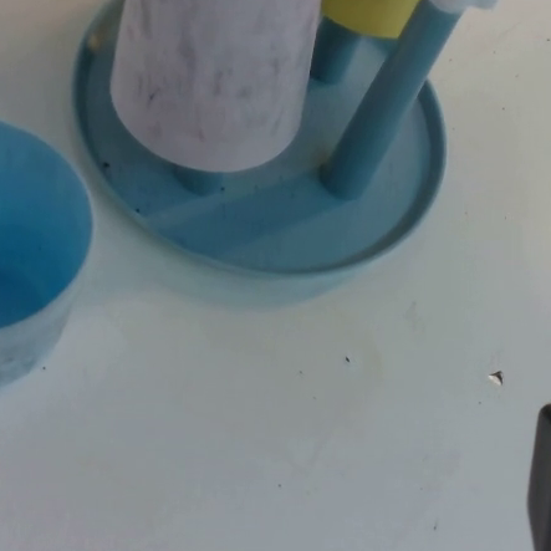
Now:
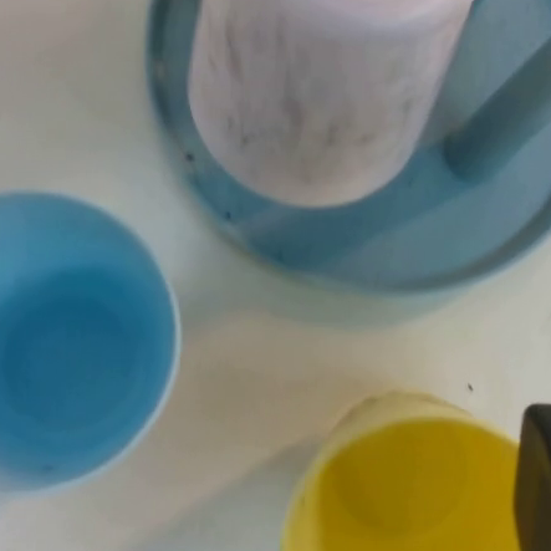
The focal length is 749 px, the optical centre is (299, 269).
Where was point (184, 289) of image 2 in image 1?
[95, 271]
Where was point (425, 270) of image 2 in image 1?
[307, 263]
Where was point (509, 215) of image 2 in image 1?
[375, 224]
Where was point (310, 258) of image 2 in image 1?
[208, 249]
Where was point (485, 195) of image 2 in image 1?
[356, 208]
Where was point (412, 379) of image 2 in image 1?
[296, 350]
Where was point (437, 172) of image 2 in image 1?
[316, 188]
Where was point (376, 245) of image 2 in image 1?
[265, 242]
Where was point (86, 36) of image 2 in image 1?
[21, 71]
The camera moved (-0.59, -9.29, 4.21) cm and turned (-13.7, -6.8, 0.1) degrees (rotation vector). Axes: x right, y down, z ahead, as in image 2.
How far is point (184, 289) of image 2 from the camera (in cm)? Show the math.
In image 1: (95, 271)
Lens distortion: small
With the camera's turn undone = (95, 271) rotated by (13.7, 6.8, -0.1) degrees = (184, 91)
Disparity in y = 91 - 289 = -198 px
Pixels from centre = 91 - 269 = -178 px
Depth = (focal length * move down - pixels from centre * move ahead) / disparity = (749 * (-9.29) - (-178) * 4.21) / (-198) = (-6958.21 - (-749.38)) / (-198) = -6208.83 / (-198) = 31.4 cm
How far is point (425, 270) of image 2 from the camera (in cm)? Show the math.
In image 1: (307, 263)
Lens distortion: small
With the camera's turn undone = (307, 263) rotated by (13.7, 6.8, -0.1) degrees = (398, 79)
Disparity in y = 79 - 270 = -191 px
Pixels from centre = 79 - 269 = -190 px
Depth = (focal length * move down - pixels from centre * move ahead) / disparity = (749 * (-9.29) - (-190) * 4.21) / (-191) = (-6958.21 - (-799.9)) / (-191) = -6158.31 / (-191) = 32.2 cm
